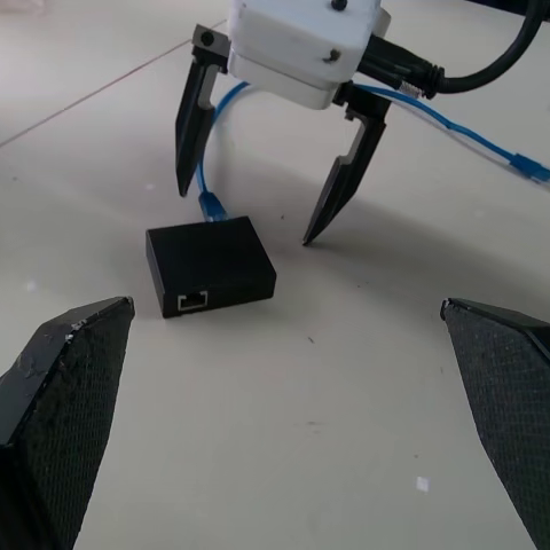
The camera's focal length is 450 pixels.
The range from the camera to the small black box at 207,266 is 20.7cm.
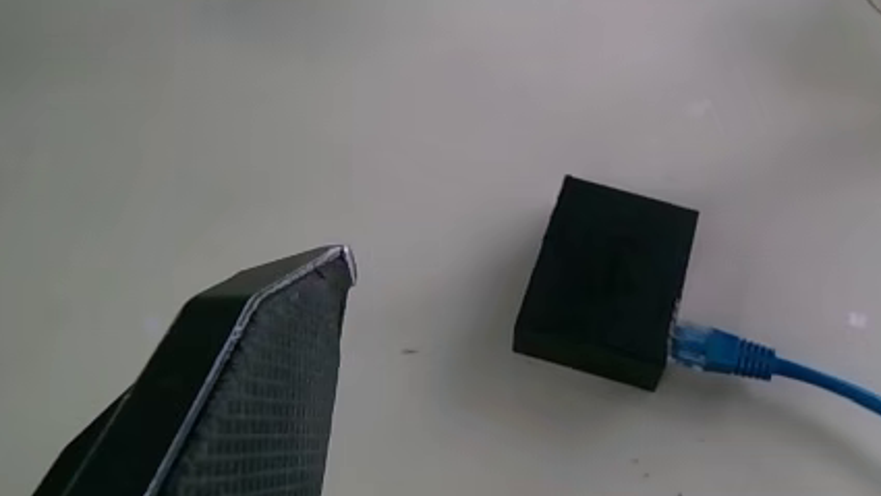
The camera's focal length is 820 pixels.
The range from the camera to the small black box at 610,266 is 23.7cm.
